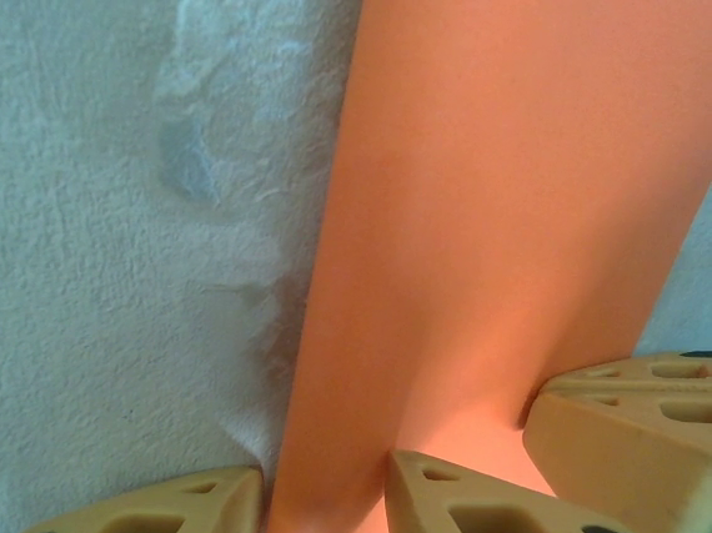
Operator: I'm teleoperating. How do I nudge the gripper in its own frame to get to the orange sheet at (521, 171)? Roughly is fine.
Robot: Move the gripper 3 cm to the right, 6 cm up and 1 cm forward.
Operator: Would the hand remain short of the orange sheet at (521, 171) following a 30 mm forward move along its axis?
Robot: no
